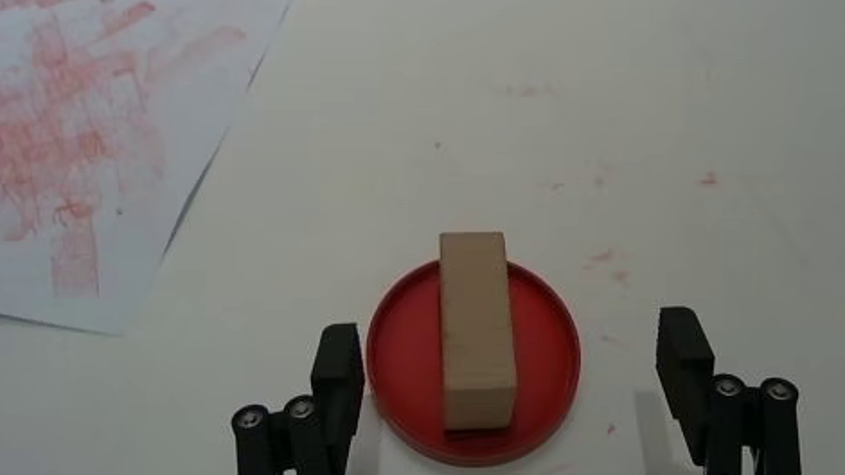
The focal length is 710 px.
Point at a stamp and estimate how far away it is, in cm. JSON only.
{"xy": [473, 324], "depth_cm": 18.4}
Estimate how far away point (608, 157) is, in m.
0.272
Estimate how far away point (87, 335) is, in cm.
21.1
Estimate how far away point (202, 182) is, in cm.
24.9
